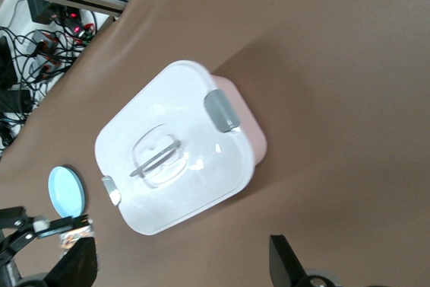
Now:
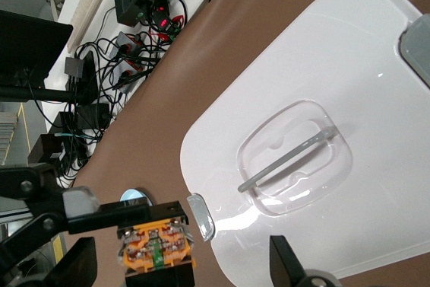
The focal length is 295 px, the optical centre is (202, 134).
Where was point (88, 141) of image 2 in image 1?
[12, 124]
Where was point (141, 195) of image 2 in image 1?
[68, 171]
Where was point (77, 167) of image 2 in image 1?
[1, 146]
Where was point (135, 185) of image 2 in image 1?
[62, 163]
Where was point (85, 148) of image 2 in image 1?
[9, 130]
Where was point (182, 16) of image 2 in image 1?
[93, 24]
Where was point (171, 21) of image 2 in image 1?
[83, 28]
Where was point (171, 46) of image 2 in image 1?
[84, 50]
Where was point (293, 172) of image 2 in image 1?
[161, 164]
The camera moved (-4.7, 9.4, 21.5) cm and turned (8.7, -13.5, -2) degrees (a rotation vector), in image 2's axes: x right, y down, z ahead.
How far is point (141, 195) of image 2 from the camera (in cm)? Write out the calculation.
Match in image 1: (68, 171)
Lens distortion: small
Without the rotation = (68, 171) rotated by (-8.7, 13.5, 2) degrees = (141, 210)
Disparity in y = 210 - 195 = 15 px
Pixels from centre = 210 - 134 = 76 px
Depth = (focal length · move down - pixels from centre · move ahead) / disparity = (295 · 9.4 - 76 · 21.5) / 15 = (2773 - 1634) / 15 = 1139 / 15 = 75.9 cm
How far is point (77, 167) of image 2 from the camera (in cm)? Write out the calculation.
Match in image 1: (1, 146)
Lens distortion: small
Without the rotation = (1, 146) rotated by (-8.7, 13.5, 2) degrees = (87, 182)
Disparity in y = 182 - 167 = 15 px
Pixels from centre = 182 - 134 = 48 px
Depth = (focal length · move down - pixels from centre · move ahead) / disparity = (295 · 9.4 - 48 · 21.5) / 15 = (2773 - 1032) / 15 = 1741 / 15 = 116.1 cm
